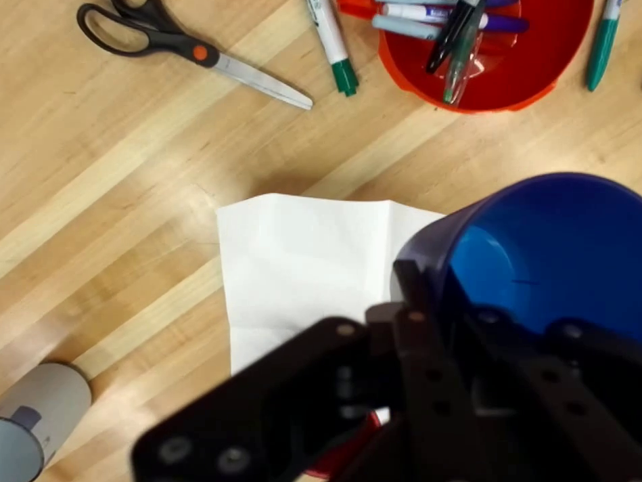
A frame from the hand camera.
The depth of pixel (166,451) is 8.2 cm.
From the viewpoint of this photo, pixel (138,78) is 42.4 cm away.
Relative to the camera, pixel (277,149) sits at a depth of 43.4 cm.
